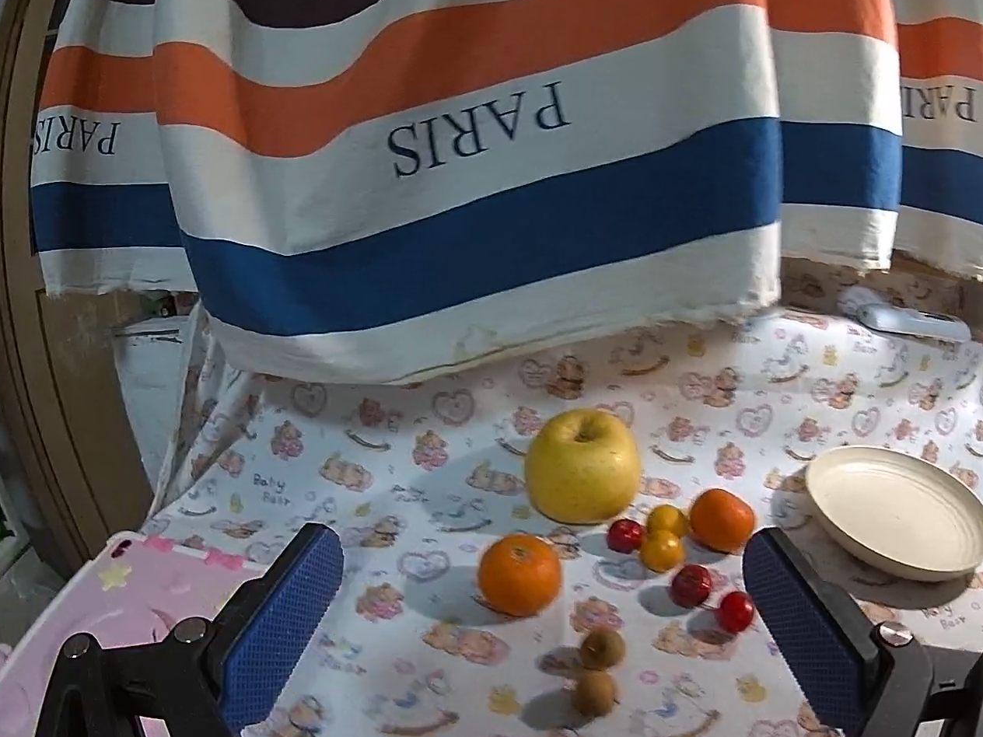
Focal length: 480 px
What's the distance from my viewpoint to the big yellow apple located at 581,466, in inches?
12.3 inches or so.
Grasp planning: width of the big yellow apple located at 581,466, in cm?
Probably around 8.3 centimeters.
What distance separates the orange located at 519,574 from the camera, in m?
It's about 0.250 meters away.
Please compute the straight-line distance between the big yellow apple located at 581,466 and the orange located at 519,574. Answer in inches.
I get 3.6 inches.
